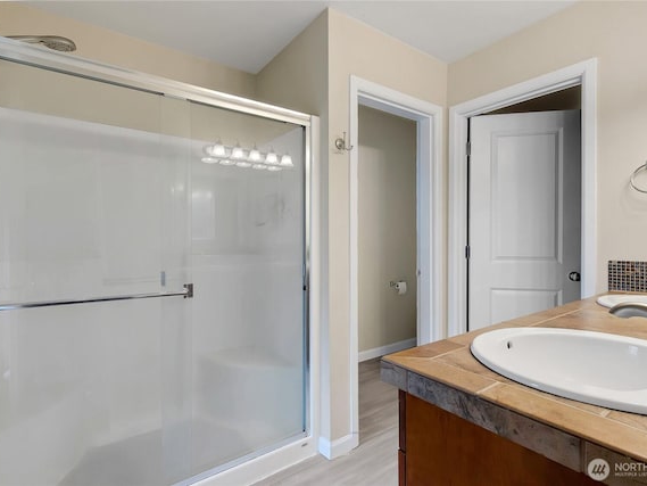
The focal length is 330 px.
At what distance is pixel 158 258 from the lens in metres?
1.66

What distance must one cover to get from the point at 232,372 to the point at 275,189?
3.42ft

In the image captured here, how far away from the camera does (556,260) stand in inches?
82.0

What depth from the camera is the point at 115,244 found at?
63.9 inches

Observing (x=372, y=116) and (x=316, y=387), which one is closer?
(x=316, y=387)

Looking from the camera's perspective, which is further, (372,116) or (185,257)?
(372,116)

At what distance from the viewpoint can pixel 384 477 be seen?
163cm

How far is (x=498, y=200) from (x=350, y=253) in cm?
114

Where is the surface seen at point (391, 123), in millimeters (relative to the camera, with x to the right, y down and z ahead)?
(699, -1219, 3376)

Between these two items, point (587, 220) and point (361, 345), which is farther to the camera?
point (361, 345)

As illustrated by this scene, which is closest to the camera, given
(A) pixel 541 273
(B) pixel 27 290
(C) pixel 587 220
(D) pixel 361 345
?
(B) pixel 27 290

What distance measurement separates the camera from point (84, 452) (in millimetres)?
1544

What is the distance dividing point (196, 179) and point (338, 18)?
1.19m

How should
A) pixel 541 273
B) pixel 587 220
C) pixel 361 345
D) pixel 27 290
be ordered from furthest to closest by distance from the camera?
pixel 361 345 → pixel 541 273 → pixel 587 220 → pixel 27 290

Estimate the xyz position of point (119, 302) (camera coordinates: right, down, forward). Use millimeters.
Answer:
(-993, 289, 1636)

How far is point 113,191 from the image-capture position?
1.62 m

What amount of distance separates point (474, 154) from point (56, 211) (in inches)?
96.3

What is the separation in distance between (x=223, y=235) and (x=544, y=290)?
6.66 feet

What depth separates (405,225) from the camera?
351 cm

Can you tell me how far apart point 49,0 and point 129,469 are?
2449 millimetres

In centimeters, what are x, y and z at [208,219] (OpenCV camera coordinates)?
(-60, -13, 175)

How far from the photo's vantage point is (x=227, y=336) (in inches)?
72.0

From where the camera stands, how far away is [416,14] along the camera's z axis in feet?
6.17
